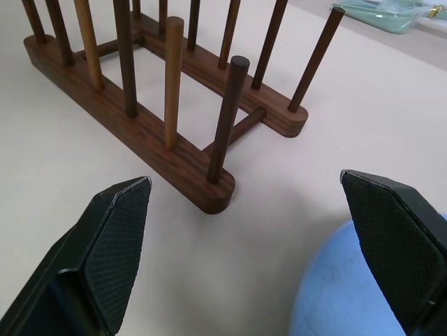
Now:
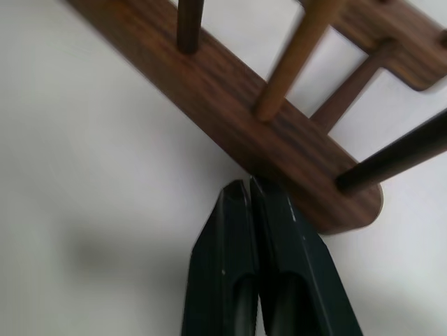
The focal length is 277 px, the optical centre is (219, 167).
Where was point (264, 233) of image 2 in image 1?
on the gripper
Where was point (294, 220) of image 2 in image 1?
on the gripper
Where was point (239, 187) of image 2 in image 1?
on the gripper
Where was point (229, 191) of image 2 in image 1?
on the gripper
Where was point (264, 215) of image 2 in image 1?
on the gripper
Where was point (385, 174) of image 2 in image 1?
on the gripper
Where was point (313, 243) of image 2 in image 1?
on the gripper
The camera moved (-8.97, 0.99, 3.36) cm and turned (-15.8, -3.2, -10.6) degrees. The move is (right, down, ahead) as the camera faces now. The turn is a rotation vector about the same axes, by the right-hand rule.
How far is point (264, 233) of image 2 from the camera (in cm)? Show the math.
In image 1: it moves with the camera, so can't triangulate
Depth ≈ 6.5 cm
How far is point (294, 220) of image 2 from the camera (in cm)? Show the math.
In image 1: it moves with the camera, so can't triangulate
Depth ≈ 6.7 cm
